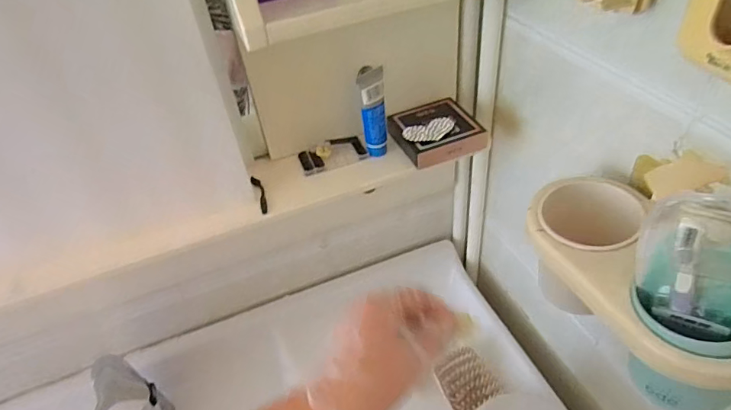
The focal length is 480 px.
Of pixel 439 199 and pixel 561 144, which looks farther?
pixel 439 199

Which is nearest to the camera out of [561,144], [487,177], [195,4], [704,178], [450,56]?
[704,178]

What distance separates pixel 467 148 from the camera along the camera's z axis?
0.520 metres

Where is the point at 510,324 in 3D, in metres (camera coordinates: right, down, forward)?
(0.209, 0.173, 0.688)

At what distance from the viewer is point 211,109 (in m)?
0.440

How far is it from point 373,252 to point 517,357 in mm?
257

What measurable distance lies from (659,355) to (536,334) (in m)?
0.365

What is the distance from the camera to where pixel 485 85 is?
567mm

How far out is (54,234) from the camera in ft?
1.452

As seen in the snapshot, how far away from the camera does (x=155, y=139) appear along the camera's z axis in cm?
44.5

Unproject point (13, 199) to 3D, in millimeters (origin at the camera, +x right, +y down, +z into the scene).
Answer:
(-320, -5, 432)

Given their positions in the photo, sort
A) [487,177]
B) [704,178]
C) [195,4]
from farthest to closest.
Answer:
[487,177] > [195,4] > [704,178]

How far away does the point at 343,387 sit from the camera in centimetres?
31.6

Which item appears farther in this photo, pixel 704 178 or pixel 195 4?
pixel 195 4

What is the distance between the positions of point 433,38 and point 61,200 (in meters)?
0.417

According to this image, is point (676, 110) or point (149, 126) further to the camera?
point (149, 126)

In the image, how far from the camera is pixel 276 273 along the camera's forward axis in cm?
69.8

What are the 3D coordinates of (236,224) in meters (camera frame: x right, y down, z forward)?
(-0.131, 0.020, 0.486)

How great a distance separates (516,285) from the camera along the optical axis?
0.696 m

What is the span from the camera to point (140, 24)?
15.46 inches

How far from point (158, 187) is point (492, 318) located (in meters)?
0.491

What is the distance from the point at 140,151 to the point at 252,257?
0.816ft

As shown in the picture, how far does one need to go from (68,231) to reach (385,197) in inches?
14.88
